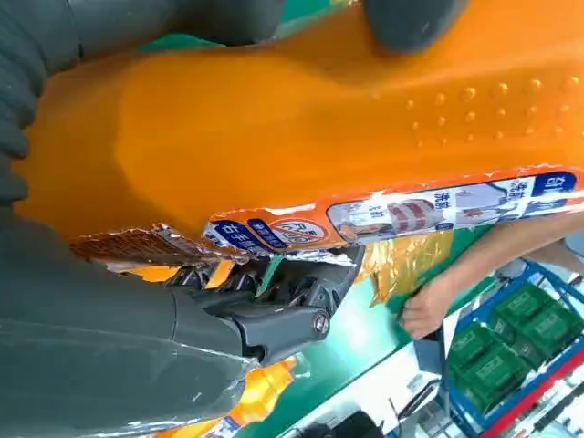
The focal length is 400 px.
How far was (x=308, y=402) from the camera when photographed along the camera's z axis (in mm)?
746

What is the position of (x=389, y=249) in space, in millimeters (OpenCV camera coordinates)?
(137, 43, 552)

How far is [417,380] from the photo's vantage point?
41.75 inches

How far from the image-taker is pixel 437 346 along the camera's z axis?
32.77 inches

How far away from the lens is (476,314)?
8.937 feet

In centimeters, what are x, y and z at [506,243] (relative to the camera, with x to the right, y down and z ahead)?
(36.5, 4.1, 66.3)

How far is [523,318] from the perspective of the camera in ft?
8.61

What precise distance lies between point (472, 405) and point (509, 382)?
0.29 meters

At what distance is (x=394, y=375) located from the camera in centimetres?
93.4

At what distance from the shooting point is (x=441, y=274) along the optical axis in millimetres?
681

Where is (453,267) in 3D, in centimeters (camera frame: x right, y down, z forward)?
(27.8, 8.4, 67.2)

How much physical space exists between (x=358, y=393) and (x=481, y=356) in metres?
2.01

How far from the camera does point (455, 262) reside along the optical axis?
68.1 cm

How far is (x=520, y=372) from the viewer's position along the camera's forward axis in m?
2.40
